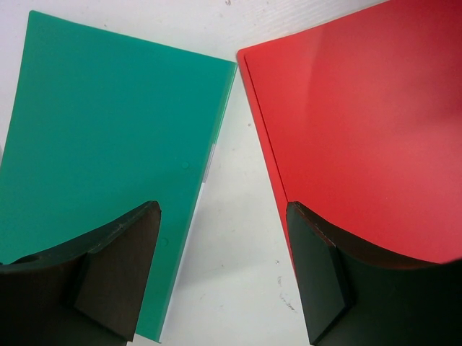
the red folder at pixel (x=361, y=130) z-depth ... 284 millimetres
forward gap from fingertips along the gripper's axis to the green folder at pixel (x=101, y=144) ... 139 millimetres
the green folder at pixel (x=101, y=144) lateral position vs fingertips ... 137 millimetres to the left
